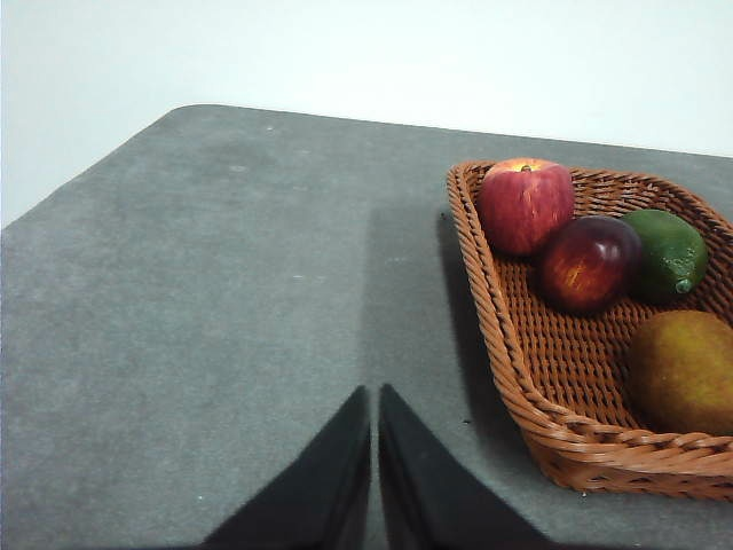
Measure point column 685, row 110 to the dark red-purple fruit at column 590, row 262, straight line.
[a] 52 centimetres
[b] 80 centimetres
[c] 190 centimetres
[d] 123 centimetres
a
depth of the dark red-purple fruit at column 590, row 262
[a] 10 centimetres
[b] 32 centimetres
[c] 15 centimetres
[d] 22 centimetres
b
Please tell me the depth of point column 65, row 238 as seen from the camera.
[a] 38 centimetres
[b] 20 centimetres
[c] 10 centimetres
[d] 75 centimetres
a
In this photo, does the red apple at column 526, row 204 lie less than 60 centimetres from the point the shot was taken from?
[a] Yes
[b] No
a
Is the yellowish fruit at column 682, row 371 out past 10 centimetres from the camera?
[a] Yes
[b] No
a
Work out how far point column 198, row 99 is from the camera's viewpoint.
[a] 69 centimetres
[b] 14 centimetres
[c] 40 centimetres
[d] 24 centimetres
a
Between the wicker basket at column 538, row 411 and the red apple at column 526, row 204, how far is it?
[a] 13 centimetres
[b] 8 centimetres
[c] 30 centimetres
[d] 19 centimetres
d
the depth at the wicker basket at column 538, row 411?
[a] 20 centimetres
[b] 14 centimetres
a
